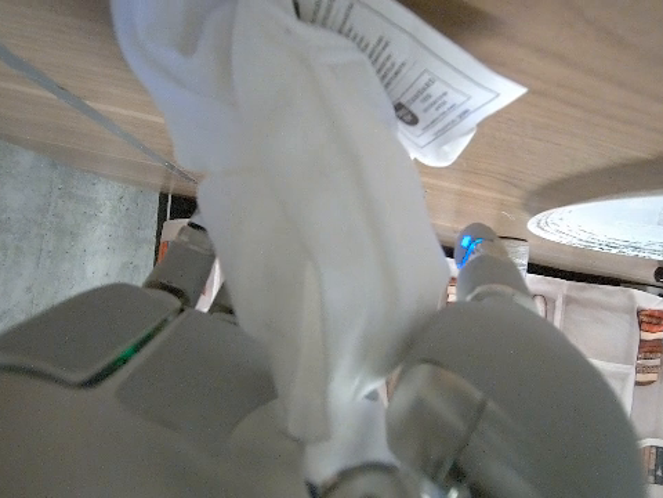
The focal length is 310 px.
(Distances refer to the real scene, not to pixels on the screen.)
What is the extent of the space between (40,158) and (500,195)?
638 millimetres

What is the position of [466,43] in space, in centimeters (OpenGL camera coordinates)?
(4.2, 5.9, -9.7)

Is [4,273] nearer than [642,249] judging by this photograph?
No

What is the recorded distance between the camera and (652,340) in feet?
2.633

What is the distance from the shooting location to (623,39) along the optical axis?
0.279 ft

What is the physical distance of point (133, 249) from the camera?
80.3 centimetres

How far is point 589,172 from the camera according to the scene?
0.174 metres

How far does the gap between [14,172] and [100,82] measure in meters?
0.415

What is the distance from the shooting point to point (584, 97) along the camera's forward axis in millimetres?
111

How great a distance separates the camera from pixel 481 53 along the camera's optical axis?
0.328 feet

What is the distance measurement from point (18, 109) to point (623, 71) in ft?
1.294

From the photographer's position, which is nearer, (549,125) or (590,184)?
(549,125)

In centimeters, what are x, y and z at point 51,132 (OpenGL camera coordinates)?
(-28.1, 10.8, -31.4)

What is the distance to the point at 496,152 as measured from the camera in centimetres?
17.0

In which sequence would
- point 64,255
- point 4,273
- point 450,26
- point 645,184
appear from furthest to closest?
point 64,255 > point 4,273 > point 645,184 > point 450,26

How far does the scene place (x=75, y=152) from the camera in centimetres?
40.2

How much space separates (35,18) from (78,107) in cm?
11.7
